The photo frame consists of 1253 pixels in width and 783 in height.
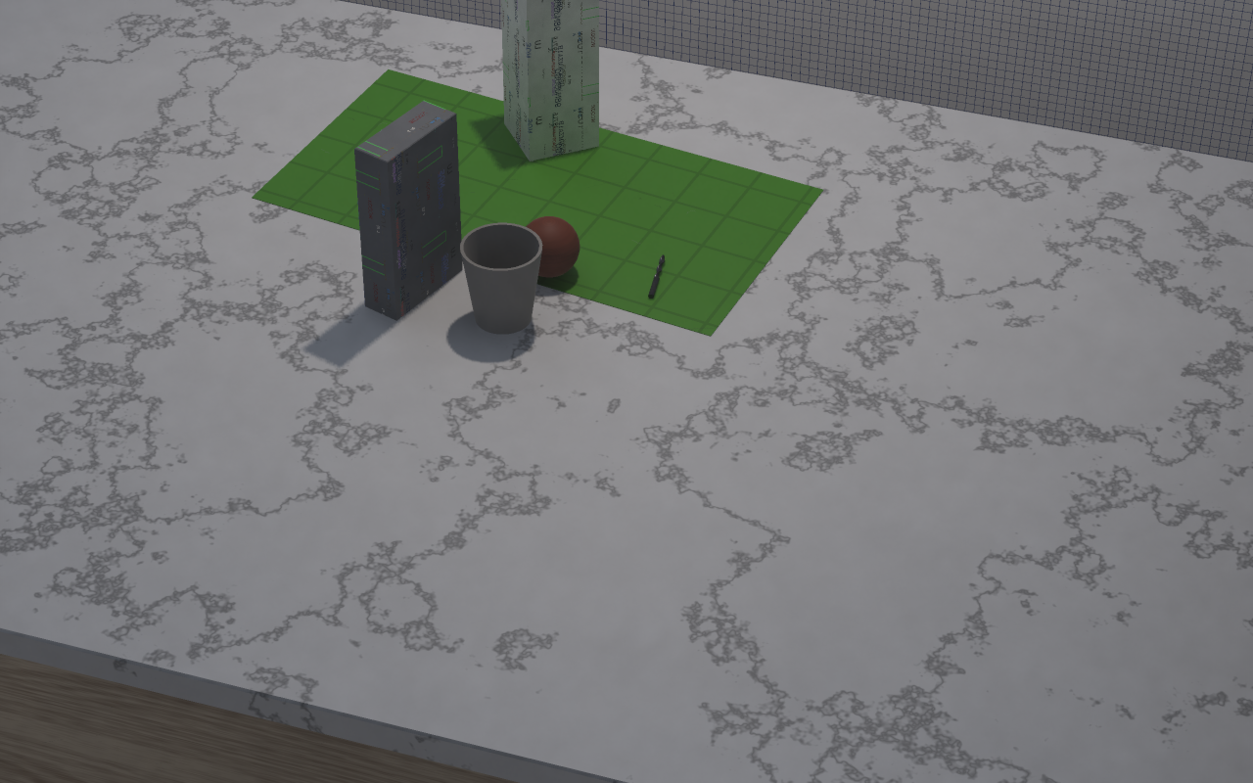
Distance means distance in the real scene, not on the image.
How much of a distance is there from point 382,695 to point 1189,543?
26.60 inches

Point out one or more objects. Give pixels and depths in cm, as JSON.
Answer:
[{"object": "box", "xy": [409, 208], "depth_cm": 237.3}]

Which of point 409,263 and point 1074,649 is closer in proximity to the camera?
point 1074,649

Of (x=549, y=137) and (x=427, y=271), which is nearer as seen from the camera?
(x=427, y=271)

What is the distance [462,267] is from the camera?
8.152ft

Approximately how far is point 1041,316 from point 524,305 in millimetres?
472

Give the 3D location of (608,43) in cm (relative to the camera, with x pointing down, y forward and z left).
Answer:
(-39.3, 301.3, 2.0)

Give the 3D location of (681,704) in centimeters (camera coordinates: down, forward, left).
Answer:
(24.0, 204.8, -4.2)

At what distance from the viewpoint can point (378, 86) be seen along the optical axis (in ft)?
8.969

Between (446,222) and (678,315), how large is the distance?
22.8 cm

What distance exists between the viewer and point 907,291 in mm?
2466

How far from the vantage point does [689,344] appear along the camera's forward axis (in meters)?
2.402

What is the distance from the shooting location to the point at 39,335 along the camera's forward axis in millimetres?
2405

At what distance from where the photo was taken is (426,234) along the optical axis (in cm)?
241.2

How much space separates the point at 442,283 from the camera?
97.10 inches

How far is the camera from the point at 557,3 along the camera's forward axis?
2.529m

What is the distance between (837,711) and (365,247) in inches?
25.53

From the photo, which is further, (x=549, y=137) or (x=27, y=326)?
(x=549, y=137)
